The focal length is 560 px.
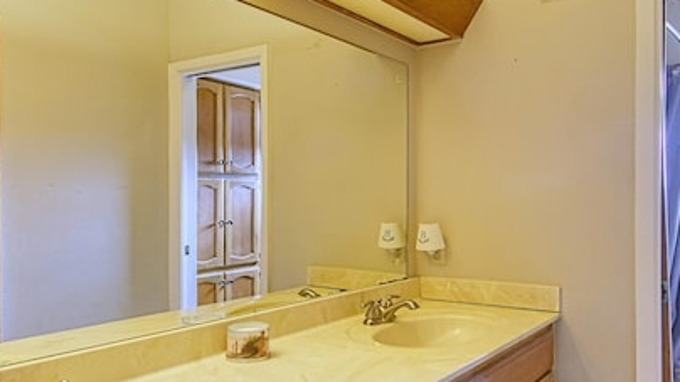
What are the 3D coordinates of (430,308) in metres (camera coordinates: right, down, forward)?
(0.36, 0.46, 2.18)

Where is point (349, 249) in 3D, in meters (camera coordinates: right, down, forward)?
(0.04, 0.23, 2.21)

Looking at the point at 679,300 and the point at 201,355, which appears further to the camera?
the point at 679,300

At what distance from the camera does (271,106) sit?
1.93 m

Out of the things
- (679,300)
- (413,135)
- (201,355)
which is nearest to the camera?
(201,355)

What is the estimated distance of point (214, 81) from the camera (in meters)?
1.71

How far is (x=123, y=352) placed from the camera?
134 cm

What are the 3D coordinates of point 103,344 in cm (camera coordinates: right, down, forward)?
(-53, 35, 132)

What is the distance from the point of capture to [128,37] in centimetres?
149

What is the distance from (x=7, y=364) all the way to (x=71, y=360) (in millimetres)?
117

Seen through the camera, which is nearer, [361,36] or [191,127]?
[191,127]

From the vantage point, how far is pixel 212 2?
162cm

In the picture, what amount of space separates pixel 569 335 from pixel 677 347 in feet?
4.69

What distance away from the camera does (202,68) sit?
1.65m

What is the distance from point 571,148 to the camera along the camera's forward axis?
2018 mm

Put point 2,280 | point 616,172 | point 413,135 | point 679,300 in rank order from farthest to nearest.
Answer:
point 679,300, point 413,135, point 616,172, point 2,280

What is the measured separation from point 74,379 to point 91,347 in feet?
0.25

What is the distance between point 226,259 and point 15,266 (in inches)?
23.4

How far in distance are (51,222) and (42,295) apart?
0.53ft

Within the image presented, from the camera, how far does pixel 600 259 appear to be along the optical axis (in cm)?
196

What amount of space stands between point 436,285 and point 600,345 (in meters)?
0.67

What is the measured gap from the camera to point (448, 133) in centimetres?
232

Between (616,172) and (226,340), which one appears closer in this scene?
(226,340)
